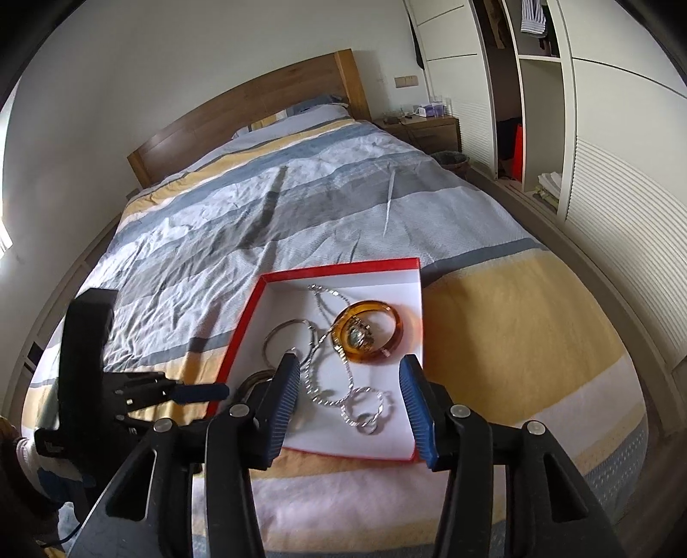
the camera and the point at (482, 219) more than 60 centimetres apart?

No.

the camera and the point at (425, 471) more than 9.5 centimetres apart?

Yes.

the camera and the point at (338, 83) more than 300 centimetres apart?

No.

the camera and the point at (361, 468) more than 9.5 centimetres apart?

Yes.

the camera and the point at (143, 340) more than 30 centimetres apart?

Yes.

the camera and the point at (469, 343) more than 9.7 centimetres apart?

Yes.

